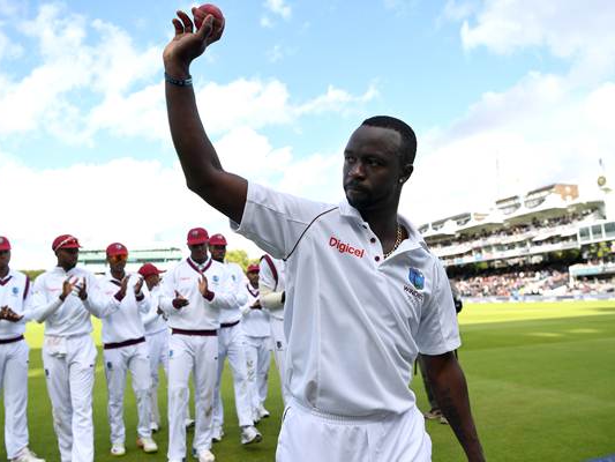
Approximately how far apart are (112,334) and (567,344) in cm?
1314

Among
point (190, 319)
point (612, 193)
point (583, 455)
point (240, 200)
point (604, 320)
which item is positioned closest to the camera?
point (240, 200)

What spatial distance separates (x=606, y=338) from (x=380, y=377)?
17.1 m

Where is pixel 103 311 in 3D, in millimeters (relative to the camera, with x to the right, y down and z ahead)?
(-2611, 1025, 6846)

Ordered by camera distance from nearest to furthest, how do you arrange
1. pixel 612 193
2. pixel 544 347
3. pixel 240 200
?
pixel 240 200 < pixel 544 347 < pixel 612 193

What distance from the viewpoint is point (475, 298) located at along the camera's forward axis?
56.9 m

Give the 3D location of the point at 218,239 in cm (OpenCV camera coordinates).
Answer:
(-143, 14, 865)

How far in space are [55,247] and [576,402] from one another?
788 cm

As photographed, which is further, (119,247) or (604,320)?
(604,320)

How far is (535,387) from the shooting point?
966 cm

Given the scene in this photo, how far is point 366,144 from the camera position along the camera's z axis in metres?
2.22

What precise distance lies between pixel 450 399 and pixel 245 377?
5.35 meters

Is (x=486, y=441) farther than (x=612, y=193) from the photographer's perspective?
No

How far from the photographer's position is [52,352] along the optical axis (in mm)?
6474

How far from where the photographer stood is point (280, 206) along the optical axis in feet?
6.79

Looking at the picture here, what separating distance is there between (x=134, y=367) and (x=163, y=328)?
2.20 metres

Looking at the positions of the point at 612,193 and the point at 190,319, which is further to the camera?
the point at 612,193

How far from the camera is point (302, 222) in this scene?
2.14 m

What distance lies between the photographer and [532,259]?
77.4 m

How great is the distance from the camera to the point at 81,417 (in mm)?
6104

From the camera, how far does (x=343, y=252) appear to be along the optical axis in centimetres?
217

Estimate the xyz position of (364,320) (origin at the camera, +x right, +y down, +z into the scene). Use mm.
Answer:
(222, 351, 2112)

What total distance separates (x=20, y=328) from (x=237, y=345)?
2.90 m
